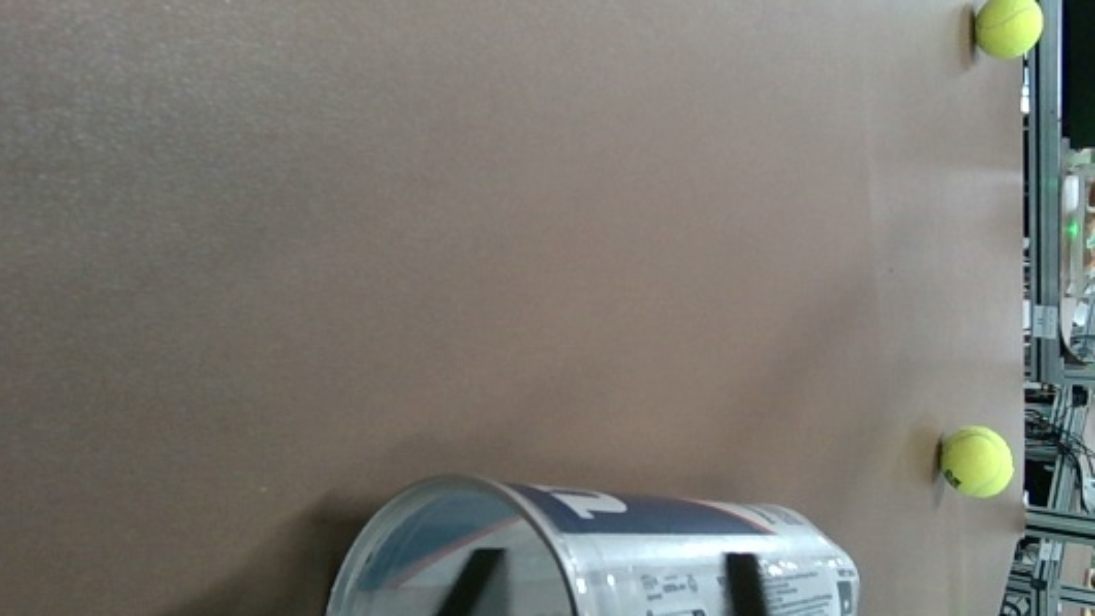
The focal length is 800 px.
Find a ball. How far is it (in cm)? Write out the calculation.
Pixel: (1011, 21)
Edge pixels: (976, 25), (1042, 25)
Span in the image = 1042 − 976 = 66 px
Actual span ≈ 6.4 cm
Distance = focal length × actual span ÷ span in the image = 800 × 6.4 ÷ 66 = 77.6 cm
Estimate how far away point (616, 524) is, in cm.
19.1
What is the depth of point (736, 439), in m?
0.379
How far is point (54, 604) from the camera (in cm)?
13.9
